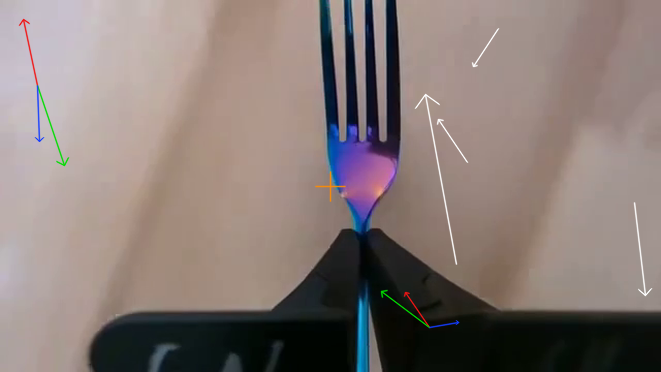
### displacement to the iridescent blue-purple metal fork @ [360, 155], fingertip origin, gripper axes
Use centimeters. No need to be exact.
0 cm left, 3 cm up, 1 cm forward

